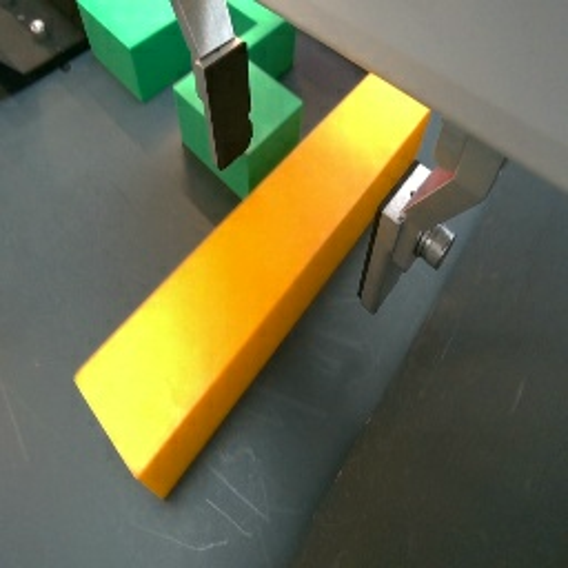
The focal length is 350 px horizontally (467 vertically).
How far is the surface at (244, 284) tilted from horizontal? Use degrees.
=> Approx. 1 degree
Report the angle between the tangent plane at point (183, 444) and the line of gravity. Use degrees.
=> Approx. 1 degree
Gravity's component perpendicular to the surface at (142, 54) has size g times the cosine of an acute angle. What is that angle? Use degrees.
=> Approx. 89 degrees
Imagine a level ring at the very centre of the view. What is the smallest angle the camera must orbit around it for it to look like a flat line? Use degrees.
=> Approx. 58 degrees
